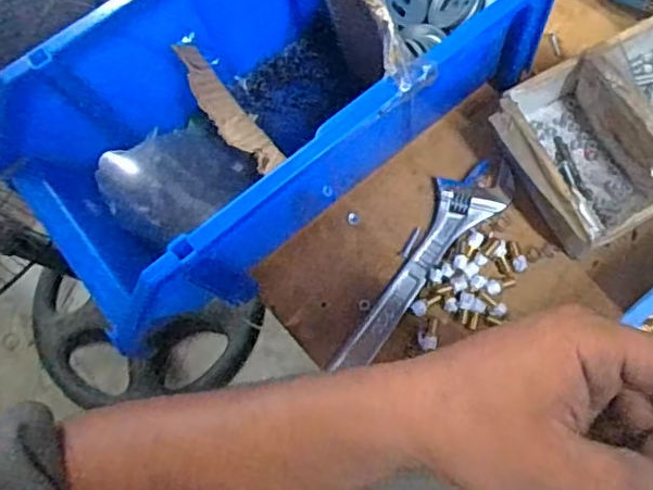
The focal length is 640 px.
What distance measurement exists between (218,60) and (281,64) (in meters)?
0.064

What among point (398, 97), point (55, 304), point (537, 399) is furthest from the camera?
point (55, 304)

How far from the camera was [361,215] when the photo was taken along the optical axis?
0.597 m

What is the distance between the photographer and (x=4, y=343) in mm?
1464

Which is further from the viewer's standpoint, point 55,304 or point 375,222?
point 55,304

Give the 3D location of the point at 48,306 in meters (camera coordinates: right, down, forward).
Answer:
(-0.573, 0.123, 1.438)

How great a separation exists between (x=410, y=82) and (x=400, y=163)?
177 millimetres

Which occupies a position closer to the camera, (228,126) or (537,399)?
(537,399)

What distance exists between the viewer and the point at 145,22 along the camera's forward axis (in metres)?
0.522

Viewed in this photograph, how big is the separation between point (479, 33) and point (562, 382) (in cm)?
30.7

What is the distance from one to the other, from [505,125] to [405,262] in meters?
0.151

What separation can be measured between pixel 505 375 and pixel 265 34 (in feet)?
1.519

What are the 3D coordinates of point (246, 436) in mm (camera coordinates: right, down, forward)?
(-35, 84, 303)

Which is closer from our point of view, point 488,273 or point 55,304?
point 488,273

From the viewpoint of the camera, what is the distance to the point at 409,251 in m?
0.582

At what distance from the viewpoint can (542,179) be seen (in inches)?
20.29

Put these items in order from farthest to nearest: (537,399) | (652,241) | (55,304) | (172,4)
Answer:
(55,304)
(652,241)
(172,4)
(537,399)

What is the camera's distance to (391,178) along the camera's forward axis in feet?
1.996

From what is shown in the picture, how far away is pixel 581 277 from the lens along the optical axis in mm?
558

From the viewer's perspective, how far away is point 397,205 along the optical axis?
1.968 ft

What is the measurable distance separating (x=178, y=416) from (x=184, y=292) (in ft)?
0.571

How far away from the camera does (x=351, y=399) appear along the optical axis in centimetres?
27.7

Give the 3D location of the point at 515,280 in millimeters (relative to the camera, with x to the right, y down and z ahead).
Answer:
(169, 32, 563)
